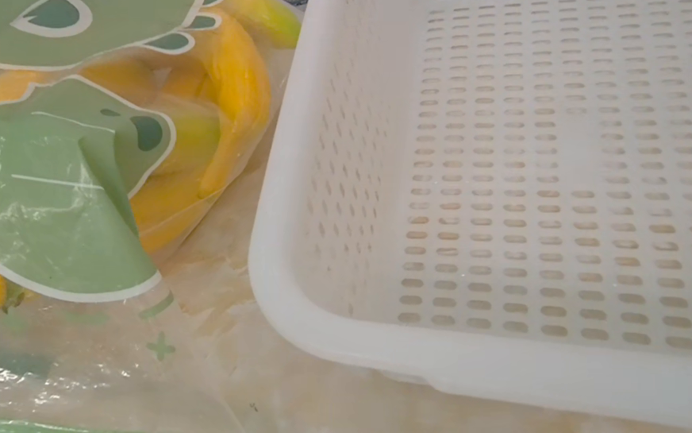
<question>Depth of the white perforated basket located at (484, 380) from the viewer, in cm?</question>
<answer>The white perforated basket located at (484, 380) is at a depth of 15.5 cm.</answer>
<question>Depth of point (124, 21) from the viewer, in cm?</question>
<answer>Point (124, 21) is at a depth of 28.8 cm.</answer>
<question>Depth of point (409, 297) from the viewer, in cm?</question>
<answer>Point (409, 297) is at a depth of 28.3 cm.</answer>
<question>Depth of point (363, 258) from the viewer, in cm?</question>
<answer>Point (363, 258) is at a depth of 26.8 cm.</answer>
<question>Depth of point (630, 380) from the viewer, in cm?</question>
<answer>Point (630, 380) is at a depth of 15.2 cm.</answer>
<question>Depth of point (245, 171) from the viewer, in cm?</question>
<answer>Point (245, 171) is at a depth of 35.3 cm.</answer>
